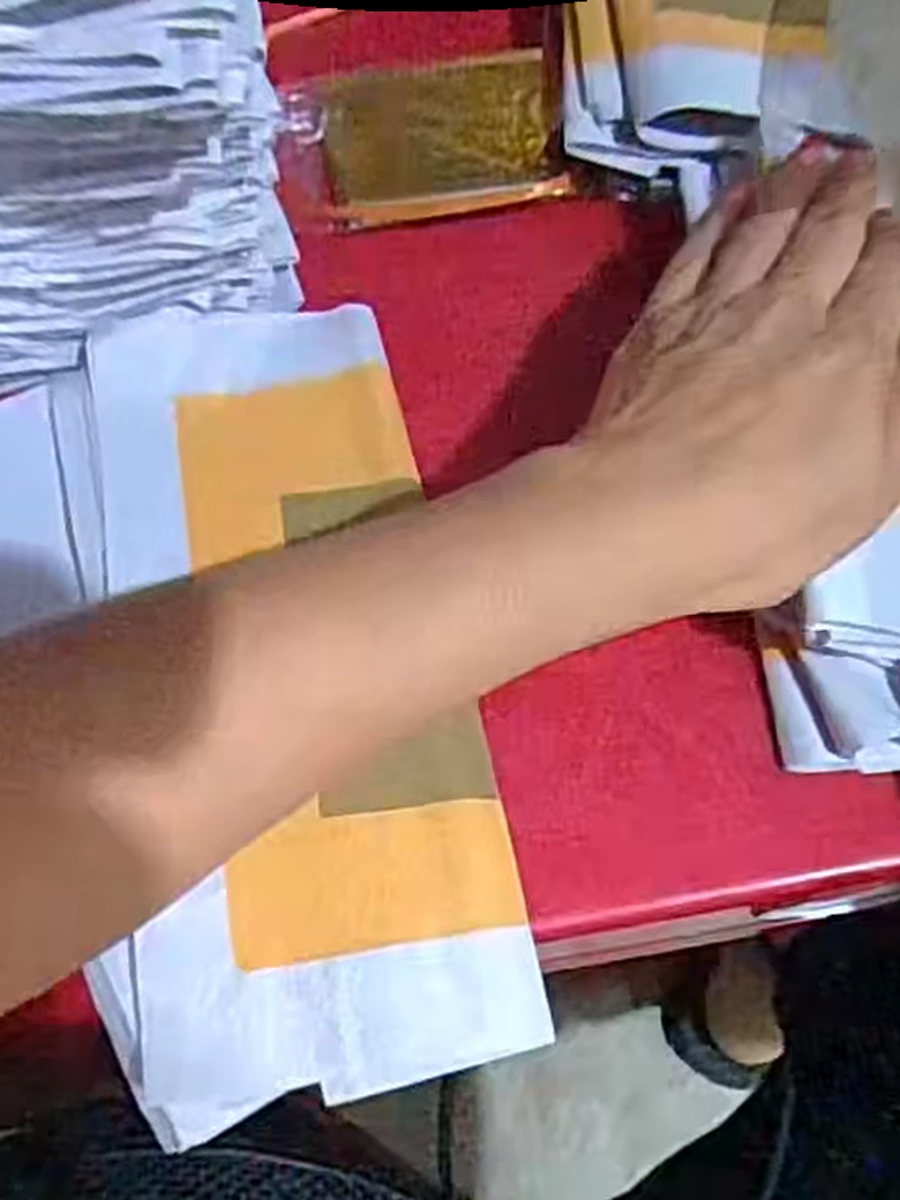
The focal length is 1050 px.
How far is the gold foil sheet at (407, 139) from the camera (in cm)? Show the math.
Edges: (278, 161), (554, 119)
Physical size ≈ 10.8 cm
Size in the image = √((554 − 278)² + (161 − 119)²) = 279 px
Distance = focal length × physical size / size in the image = 1050 × 10.8 / 279 = 40.6 cm
